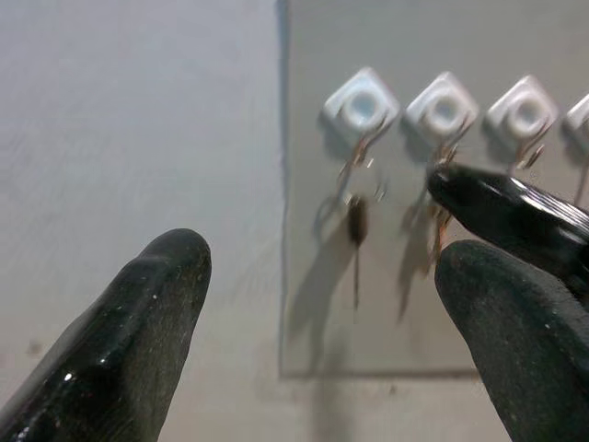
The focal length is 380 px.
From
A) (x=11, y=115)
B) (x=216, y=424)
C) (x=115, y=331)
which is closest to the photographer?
(x=115, y=331)

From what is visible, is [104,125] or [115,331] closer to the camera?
[115,331]

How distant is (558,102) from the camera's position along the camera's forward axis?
0.879ft

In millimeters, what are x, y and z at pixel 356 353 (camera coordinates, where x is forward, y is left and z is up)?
(281, -44, -100)

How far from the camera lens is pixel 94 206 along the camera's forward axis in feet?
0.825

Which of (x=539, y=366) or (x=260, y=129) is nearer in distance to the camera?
(x=539, y=366)

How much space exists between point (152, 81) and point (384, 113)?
0.508 feet

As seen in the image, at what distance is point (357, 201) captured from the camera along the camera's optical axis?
26.2 cm

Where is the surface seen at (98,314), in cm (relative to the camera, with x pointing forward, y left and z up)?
(6.3, 3.4, -1.6)

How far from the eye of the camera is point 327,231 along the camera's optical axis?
0.870ft

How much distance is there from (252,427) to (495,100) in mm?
298

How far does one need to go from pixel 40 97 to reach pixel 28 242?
0.314 ft

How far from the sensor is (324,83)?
9.93 inches

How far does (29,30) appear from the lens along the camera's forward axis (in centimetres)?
23.1

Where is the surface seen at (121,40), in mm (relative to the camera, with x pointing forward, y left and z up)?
(239, 113, 114)

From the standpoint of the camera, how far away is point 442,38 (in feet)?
0.838

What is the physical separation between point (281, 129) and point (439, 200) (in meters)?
0.133

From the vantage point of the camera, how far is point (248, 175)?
0.257 meters

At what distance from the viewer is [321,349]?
278mm

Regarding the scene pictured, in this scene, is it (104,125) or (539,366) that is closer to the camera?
(539,366)

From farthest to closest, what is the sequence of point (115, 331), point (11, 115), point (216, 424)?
point (216, 424), point (11, 115), point (115, 331)

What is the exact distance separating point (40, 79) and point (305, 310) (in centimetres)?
23.2

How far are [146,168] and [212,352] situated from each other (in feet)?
0.453
